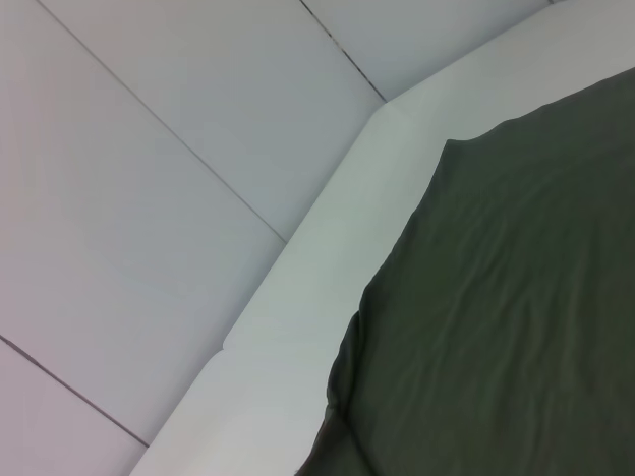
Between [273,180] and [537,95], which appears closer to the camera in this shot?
[537,95]

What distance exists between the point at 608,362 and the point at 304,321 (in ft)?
1.383

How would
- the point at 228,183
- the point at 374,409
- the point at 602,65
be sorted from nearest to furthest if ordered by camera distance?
the point at 374,409 < the point at 602,65 < the point at 228,183

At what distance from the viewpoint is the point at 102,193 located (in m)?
0.879

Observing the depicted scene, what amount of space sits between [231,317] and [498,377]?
23.27 inches

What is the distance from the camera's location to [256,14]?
107.9 centimetres

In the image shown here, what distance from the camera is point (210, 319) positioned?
94.6 cm

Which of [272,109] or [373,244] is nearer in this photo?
[373,244]

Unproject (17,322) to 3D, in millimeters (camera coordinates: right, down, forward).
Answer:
(-380, 108, 793)

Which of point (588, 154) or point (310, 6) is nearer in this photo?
point (588, 154)

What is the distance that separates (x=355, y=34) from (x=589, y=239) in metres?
0.778

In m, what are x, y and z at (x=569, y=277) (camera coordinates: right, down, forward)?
(0.186, 0.029, 0.457)

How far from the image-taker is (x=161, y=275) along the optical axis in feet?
2.991

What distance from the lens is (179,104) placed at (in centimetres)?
97.0

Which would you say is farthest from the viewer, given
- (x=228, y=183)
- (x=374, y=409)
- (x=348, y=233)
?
(x=228, y=183)

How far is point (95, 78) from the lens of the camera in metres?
0.895

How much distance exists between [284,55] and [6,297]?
610 millimetres

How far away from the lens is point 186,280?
0.933 m

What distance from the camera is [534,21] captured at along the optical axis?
0.925 meters

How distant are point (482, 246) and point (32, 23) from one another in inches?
26.76

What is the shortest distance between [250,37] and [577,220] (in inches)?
28.86

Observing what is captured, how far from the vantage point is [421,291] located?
0.593 m

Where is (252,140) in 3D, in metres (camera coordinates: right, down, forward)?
(-0.109, -0.164, 1.042)
